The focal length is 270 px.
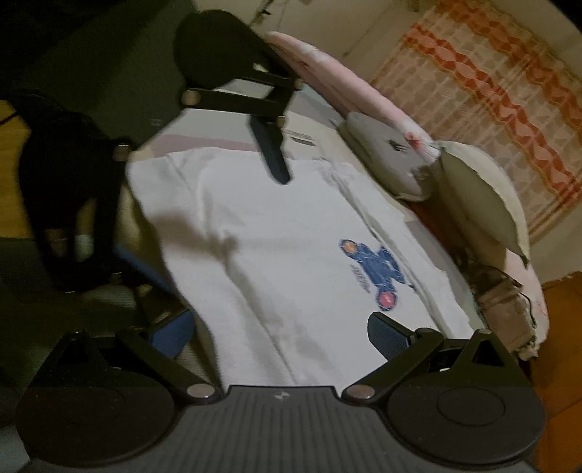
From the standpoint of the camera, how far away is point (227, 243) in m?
0.208

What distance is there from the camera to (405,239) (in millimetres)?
459

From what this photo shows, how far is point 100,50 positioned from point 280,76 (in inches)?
3.93

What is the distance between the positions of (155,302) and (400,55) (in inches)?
120.63

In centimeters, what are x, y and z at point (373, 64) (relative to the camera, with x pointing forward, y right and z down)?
(227.7, 97.7, -196.0)

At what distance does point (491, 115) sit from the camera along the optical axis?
1.664 m

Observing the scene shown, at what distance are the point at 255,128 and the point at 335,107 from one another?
3.364 ft

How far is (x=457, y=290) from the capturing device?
54.6 centimetres

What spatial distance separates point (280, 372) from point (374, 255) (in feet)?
0.789

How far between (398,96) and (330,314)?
2740 mm

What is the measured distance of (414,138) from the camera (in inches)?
31.71

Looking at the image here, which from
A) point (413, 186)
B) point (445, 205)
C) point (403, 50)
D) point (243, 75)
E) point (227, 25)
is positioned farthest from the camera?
point (403, 50)

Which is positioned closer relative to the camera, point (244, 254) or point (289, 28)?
point (244, 254)

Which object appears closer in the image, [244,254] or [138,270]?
[138,270]

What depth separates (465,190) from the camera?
638mm

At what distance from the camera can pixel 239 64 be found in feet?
0.364

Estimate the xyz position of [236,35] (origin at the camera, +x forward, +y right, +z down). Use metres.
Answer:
(0.098, -0.022, -0.102)

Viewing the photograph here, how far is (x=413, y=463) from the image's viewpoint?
0.105 ft

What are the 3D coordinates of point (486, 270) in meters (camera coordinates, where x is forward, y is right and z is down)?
(0.691, 0.661, 0.069)

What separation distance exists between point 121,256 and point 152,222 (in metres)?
0.066

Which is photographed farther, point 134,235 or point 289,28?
point 289,28

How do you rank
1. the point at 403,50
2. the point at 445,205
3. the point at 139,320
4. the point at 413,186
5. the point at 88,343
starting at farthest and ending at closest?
1. the point at 403,50
2. the point at 445,205
3. the point at 413,186
4. the point at 139,320
5. the point at 88,343

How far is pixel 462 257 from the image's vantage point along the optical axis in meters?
0.664
